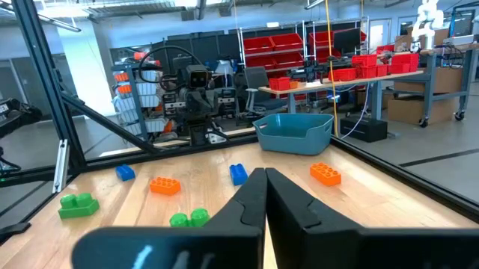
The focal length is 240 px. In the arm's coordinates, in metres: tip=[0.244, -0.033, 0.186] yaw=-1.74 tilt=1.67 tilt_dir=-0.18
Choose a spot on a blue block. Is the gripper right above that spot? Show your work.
Blue block: pixel (238, 174)
Spot straight below the gripper: below the picture
Gap right in the picture ≈ -0.037 m
Gap up in the picture ≈ 0.379 m
Picture right, in the arm's axes = (cos(yaw), sin(yaw)) = (cos(-1.74), sin(-1.74)) = (-0.168, -0.986)
Picture up, in the arm's axes = (-sin(yaw), cos(yaw)) = (0.986, -0.168)
Move = gap right × picture right + gap up × picture up = -0.037 × (-0.168, -0.986) + 0.379 × (0.986, -0.168) = (0.380, -0.027) m
Target = tip + move = (0.244, -0.033) + (0.380, -0.027) = (0.624, -0.060) m
Length of the move = √(0.380² + (-0.027)²) = 0.381 m
Lined up (within 0.02 m)? 0.381 ≥ 0.02, so no
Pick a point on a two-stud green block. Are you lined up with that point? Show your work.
Two-stud green block: pixel (200, 217)
Spot straight below the gripper: below the picture
Gap right in the picture ≈ -0.092 m
Gap up in the picture ≈ 0.219 m
Picture right, in the arm's axes = (cos(yaw), sin(yaw)) = (cos(-1.74), sin(-1.74)) = (-0.168, -0.986)
Picture up, in the arm's axes = (-sin(yaw), cos(yaw)) = (0.986, -0.168)
Move = gap right × picture right + gap up × picture up = -0.092 × (-0.168, -0.986) + 0.219 × (0.986, -0.168) = (0.231, 0.054) m
Target = tip + move = (0.244, -0.033) + (0.231, 0.054) = (0.475, 0.021) m
Length of the move = √(0.231² + 0.054²) = 0.237 m
Lined up (within 0.02 m)? 0.237 ≥ 0.02, so no
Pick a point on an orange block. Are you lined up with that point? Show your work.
Orange block: pixel (325, 174)
Spot straight below the gripper: below the picture
Gap right in the picture ≈ 0.135 m
Gap up in the picture ≈ 0.342 m
Picture right, in the arm's axes = (cos(yaw), sin(yaw)) = (cos(-1.74), sin(-1.74)) = (-0.168, -0.986)
Picture up, in the arm's axes = (-sin(yaw), cos(yaw)) = (0.986, -0.168)
Move = gap right × picture right + gap up × picture up = 0.135 × (-0.168, -0.986) + 0.342 × (0.986, -0.168) = (0.315, -0.191) m
Target = tip + move = (0.244, -0.033) + (0.315, -0.191) = (0.559, -0.224) m
Length of the move = √(0.315² + (-0.191)²) = 0.368 m
Lined up (within 0.02 m)? 0.368 ≥ 0.02, so no
